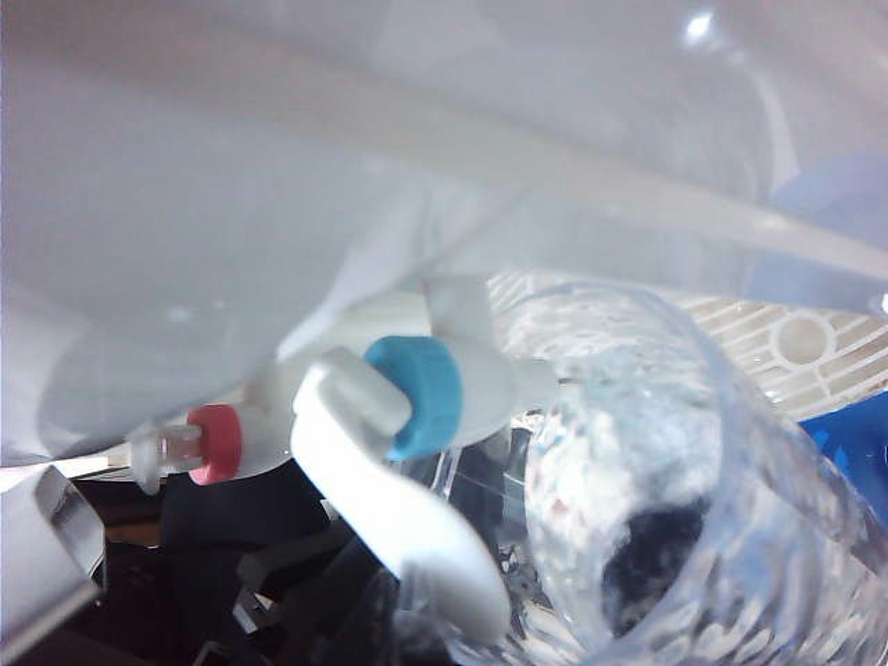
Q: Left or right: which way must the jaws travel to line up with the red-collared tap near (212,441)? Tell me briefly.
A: My answer: left.
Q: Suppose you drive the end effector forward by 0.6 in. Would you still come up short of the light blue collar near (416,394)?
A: Yep
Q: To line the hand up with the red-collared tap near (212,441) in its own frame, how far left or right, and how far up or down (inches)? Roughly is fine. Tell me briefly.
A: Move 3 in left and 2 in down.
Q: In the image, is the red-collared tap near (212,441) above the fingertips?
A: Yep.
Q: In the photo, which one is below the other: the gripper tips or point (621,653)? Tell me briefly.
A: In the photo, point (621,653) is below the gripper tips.
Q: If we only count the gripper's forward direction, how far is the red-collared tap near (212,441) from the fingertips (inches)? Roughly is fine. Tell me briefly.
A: 3 in ahead.
